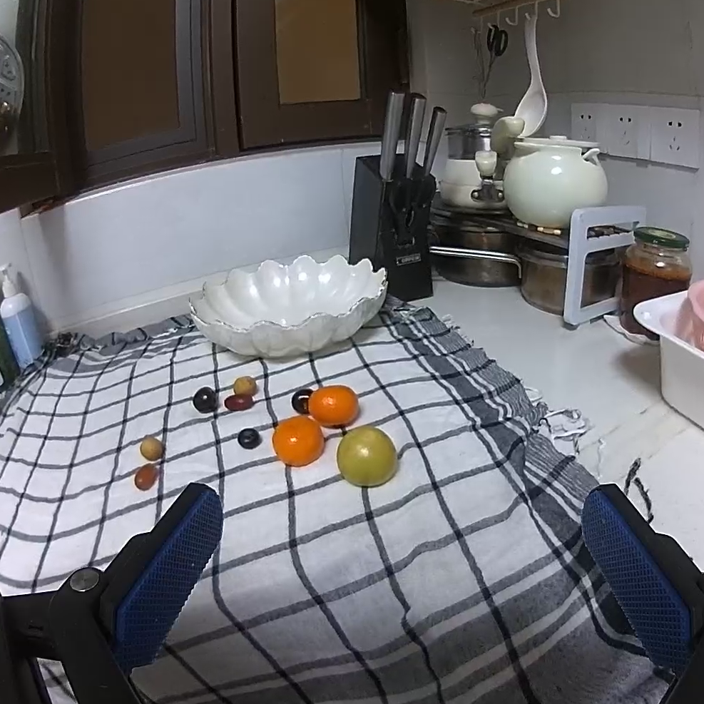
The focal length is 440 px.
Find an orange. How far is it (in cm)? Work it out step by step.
Position in the image: (297, 441)
Endpoints: (287, 418), (310, 464)
Apparent size = √((310 − 287)² + (464 − 418)²) = 51 px
Real size ≈ 4.4 cm
Distance = focal length × real size ÷ apparent size = 440 × 4.4 ÷ 51 = 38.0 cm
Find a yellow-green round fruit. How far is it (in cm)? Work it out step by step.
Position in the image: (366, 456)
Endpoints: (335, 456), (398, 456)
Apparent size = 398 − 335 = 63 px
Real size ≈ 5.0 cm
Distance = focal length × real size ÷ apparent size = 440 × 5.0 ÷ 63 = 34.9 cm
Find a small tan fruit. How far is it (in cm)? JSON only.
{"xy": [150, 449], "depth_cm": 36.9}
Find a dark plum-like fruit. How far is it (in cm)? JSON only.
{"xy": [301, 400], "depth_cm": 43.3}
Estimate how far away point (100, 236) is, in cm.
58.1
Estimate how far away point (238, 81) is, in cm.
64.3
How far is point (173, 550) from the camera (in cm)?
8.1
